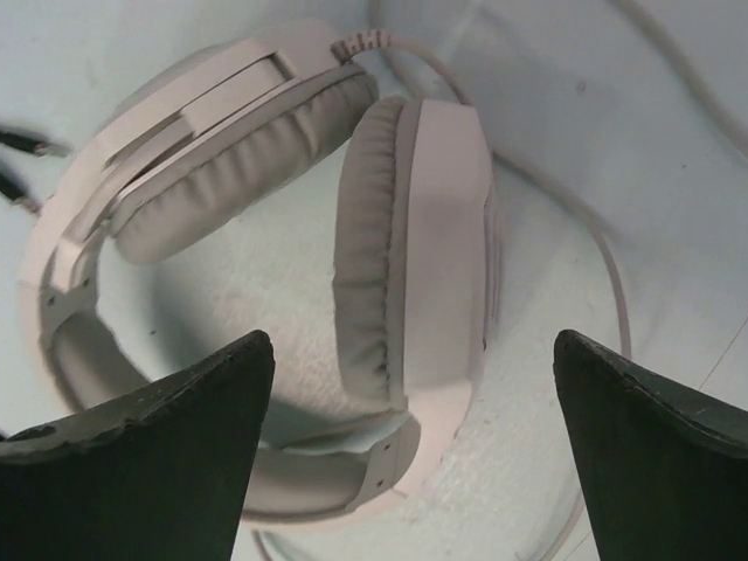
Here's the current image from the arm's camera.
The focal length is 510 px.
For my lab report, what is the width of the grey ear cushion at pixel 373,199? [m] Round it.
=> 0.02 meters
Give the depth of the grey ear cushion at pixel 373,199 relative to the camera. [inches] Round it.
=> 6 inches
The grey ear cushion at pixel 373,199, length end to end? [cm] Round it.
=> 9 centimeters
